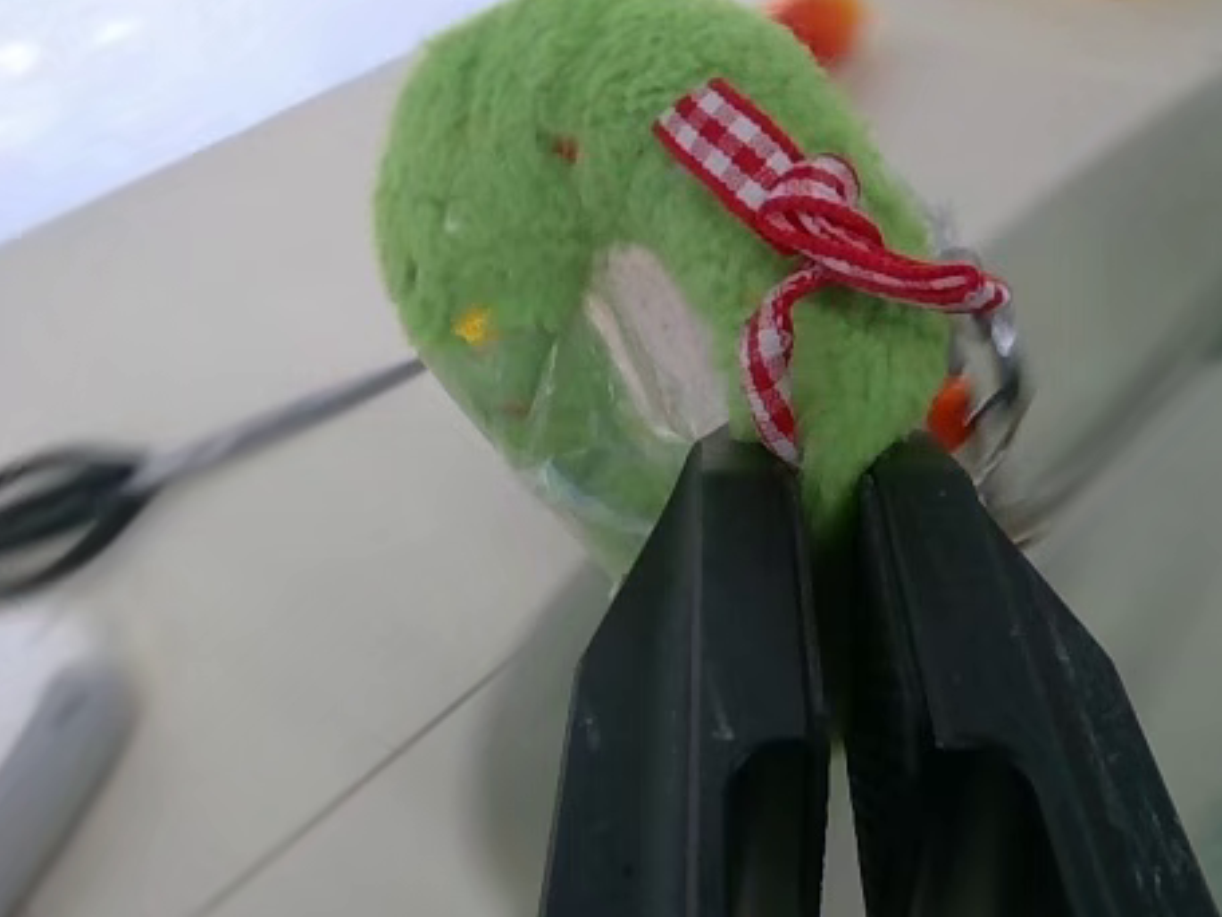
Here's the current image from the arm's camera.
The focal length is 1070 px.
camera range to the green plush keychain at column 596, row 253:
9 centimetres
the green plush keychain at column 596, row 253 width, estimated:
5 centimetres
